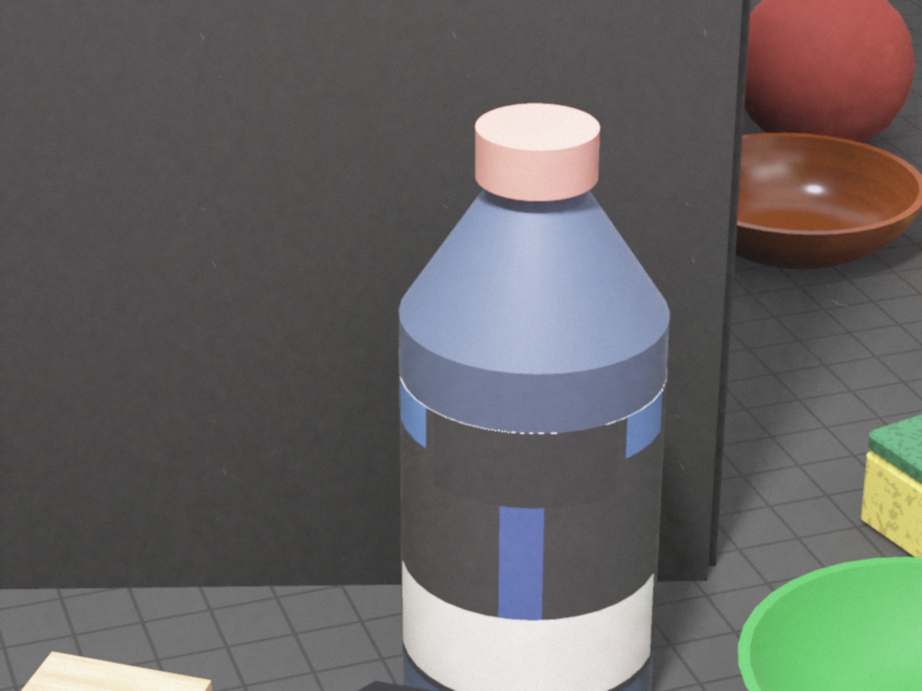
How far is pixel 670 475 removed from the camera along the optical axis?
26.29 inches

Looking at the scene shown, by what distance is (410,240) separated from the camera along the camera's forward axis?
63.2cm

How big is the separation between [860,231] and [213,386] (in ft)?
0.95

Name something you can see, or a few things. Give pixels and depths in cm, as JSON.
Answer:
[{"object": "bottle", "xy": [531, 429], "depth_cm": 56.4}]

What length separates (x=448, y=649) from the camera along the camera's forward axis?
1.975 feet

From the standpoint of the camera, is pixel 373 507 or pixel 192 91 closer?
pixel 192 91

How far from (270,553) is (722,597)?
0.13 metres

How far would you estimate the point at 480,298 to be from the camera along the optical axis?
56.2 centimetres

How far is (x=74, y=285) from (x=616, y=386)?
0.530 ft

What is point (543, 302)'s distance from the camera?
0.56 meters

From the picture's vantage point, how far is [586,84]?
2.010 feet

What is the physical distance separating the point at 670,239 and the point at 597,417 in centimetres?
8.5

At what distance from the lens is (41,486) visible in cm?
66.4

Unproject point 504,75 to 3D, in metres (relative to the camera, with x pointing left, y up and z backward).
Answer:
(-0.011, 0.071, -0.611)

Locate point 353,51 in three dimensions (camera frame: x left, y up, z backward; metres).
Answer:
(0.028, 0.076, -0.607)

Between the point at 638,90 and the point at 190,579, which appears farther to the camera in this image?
the point at 190,579

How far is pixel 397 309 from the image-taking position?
64.1 cm

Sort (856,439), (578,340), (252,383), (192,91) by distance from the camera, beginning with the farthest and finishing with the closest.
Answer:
(856,439) → (252,383) → (192,91) → (578,340)
